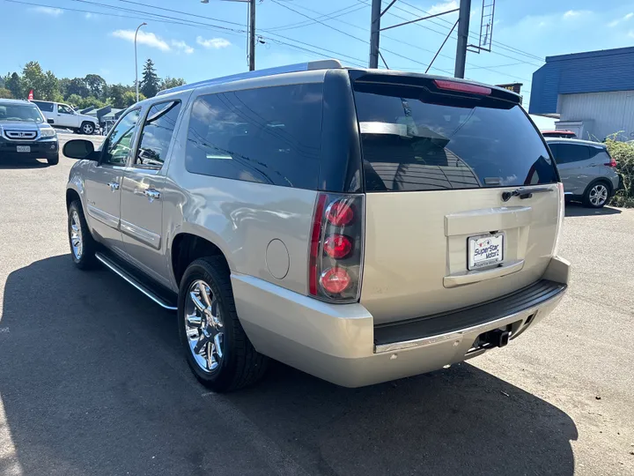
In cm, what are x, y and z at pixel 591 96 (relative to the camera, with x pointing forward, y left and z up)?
(2755, -1480, 763)

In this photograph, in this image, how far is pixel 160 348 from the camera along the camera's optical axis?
3.88 metres

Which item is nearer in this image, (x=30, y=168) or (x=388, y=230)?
(x=388, y=230)

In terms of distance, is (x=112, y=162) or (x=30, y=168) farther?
(x=30, y=168)

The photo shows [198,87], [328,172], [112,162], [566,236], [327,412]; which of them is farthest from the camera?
[566,236]

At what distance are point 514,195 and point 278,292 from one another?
1474mm

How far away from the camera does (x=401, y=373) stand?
2.56 metres

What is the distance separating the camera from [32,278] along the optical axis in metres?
5.46

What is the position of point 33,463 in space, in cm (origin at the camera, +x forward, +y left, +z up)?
(253, 141, -111)

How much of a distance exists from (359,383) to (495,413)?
115 cm

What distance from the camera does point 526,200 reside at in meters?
3.03

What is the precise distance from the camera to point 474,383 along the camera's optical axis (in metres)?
3.49

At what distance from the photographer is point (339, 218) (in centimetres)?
235

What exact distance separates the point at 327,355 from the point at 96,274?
4133 millimetres

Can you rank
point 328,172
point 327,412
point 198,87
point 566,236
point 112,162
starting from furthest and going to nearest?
point 566,236, point 112,162, point 198,87, point 327,412, point 328,172

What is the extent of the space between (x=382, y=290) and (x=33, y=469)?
6.26ft

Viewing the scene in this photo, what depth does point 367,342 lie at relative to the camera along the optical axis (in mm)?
2338

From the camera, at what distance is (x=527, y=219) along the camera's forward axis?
9.88 ft

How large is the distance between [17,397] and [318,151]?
2.40 m

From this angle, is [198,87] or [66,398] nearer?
[66,398]

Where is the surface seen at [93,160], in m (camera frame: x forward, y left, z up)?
(5.21, 2.28, 0.79)

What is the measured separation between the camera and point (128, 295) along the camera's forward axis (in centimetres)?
501

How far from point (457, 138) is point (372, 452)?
1758mm
